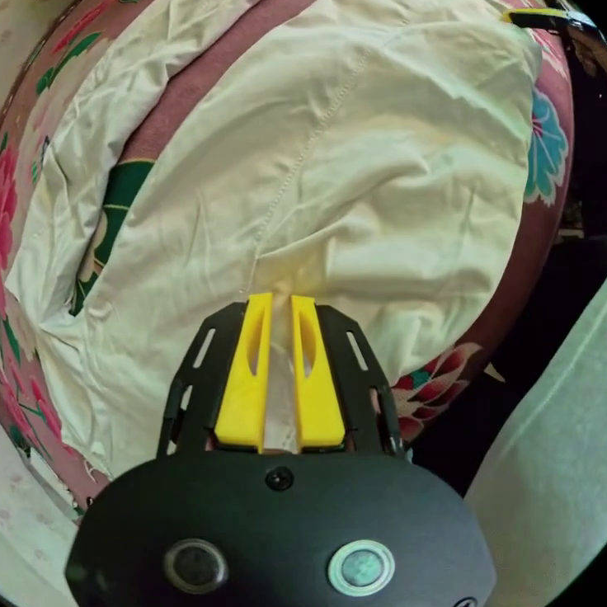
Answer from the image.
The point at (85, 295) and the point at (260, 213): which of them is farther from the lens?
the point at (85, 295)
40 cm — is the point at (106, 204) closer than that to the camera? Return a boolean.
true
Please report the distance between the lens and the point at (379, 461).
5.1 cm
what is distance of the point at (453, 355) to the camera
17.3 cm
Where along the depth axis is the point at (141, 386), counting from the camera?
18.9 cm
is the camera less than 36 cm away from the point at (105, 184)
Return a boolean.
true
